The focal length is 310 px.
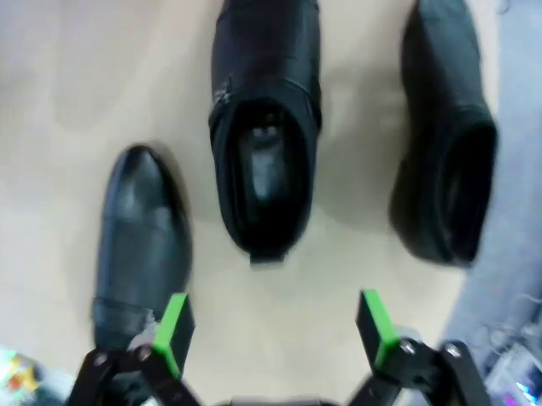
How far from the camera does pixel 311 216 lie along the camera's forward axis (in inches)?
11.74

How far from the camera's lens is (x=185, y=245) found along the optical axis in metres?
0.294

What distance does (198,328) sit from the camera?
0.339 m

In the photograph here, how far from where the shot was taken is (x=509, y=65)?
103.5 centimetres

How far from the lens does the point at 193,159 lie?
285mm

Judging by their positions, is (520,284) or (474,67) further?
(520,284)

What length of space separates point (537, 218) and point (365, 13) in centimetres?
167.9

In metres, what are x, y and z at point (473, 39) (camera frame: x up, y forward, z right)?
(0.147, 0.207, 0.180)

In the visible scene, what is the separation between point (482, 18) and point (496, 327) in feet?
6.178

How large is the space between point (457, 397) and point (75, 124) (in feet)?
1.194

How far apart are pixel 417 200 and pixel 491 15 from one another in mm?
248

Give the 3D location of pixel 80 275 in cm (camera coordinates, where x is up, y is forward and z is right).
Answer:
(-8.8, 32.5, -23.4)

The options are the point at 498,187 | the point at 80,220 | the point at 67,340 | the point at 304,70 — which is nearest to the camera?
the point at 304,70

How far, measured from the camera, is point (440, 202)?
20.3 centimetres

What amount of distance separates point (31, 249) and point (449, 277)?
52.6cm

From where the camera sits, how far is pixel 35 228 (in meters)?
0.309

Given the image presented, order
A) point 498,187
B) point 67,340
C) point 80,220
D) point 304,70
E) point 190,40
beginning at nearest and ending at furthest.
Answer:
point 304,70
point 190,40
point 80,220
point 67,340
point 498,187

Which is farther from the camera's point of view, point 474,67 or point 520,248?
point 520,248

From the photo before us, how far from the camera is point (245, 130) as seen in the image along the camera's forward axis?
0.630 ft

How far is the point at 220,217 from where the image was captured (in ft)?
0.985

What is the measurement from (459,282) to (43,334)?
596 millimetres

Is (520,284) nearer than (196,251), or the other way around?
(196,251)

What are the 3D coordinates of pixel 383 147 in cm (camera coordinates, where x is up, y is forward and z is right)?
(5.3, 27.9, 10.7)
